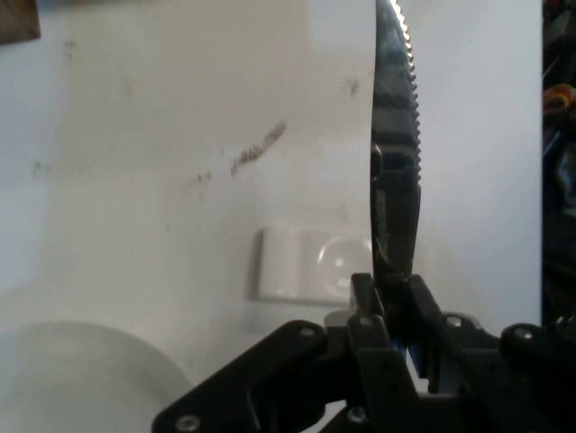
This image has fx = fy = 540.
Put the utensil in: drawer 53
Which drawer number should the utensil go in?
Drawer 53
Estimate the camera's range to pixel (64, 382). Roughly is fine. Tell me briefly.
Pixel (64, 382) appears at a camera distance of 321 millimetres.
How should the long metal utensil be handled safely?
Hold it by the handle and keep its toothed edge away from people.
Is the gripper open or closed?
Closed on a utensil
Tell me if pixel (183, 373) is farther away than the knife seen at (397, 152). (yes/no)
Yes.
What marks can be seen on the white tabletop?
Dark, brownish smudges
